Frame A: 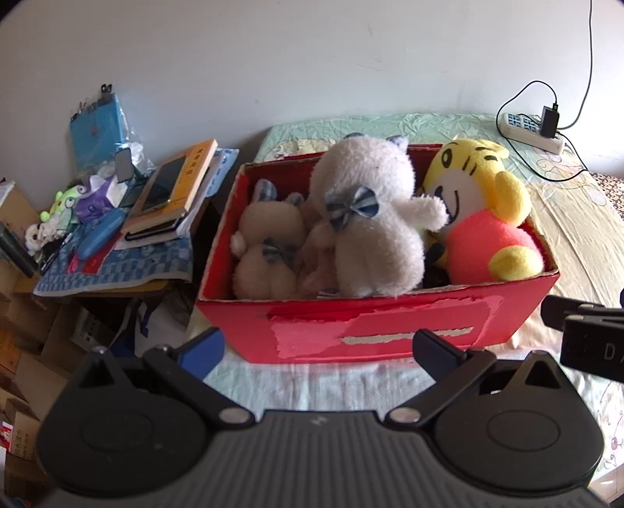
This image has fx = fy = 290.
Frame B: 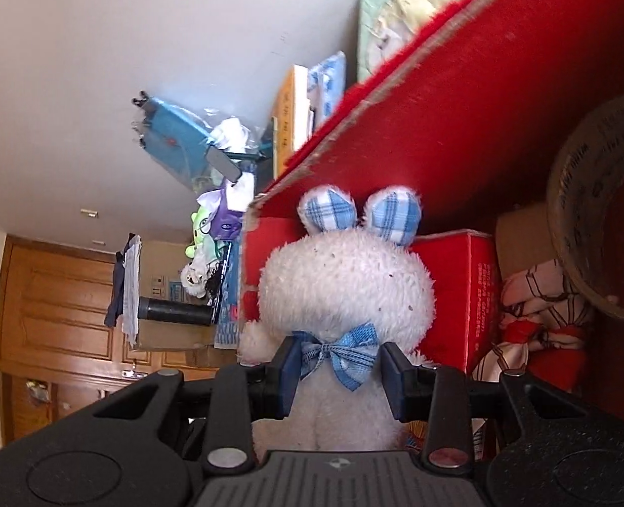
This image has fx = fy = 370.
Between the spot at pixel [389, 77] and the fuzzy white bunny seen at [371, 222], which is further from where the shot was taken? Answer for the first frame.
The spot at pixel [389, 77]

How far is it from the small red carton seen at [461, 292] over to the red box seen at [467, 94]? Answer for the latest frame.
9.5 cm

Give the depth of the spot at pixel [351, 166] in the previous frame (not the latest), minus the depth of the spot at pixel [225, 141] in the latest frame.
-57.1 cm

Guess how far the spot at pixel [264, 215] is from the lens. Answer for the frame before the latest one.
27.5 cm

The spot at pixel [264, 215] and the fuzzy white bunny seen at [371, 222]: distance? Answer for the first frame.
12.7 cm

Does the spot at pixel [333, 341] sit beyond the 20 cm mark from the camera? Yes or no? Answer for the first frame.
Yes

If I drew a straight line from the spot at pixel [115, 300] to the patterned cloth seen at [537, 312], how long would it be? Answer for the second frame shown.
141.9 cm

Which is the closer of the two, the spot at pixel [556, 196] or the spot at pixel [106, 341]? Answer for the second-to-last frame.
The spot at pixel [556, 196]

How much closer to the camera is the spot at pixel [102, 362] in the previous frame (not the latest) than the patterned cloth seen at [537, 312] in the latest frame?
7.9 cm

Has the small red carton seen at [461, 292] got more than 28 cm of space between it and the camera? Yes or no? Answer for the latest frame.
No

